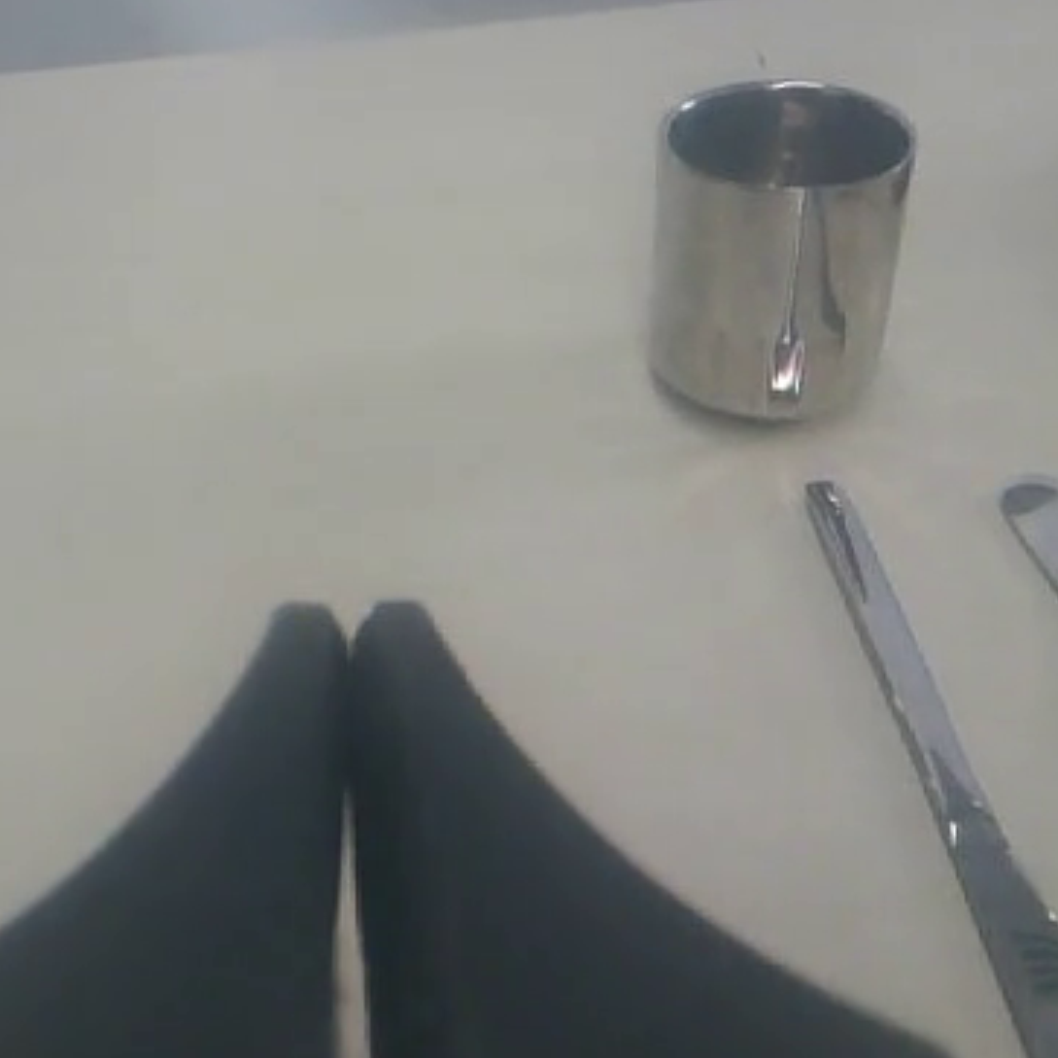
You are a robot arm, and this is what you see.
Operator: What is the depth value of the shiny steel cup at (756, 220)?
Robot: Estimated at 37.8 cm.
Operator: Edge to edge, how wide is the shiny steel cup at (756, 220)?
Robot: That'd be about 6.3 cm.
